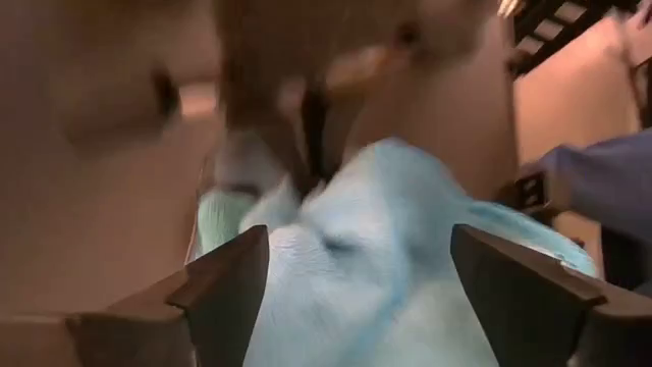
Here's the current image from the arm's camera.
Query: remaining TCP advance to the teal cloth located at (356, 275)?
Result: 1.1in
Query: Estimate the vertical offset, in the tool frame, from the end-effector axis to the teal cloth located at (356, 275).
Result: down by 1.3in
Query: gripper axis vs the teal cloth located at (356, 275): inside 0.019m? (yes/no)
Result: no
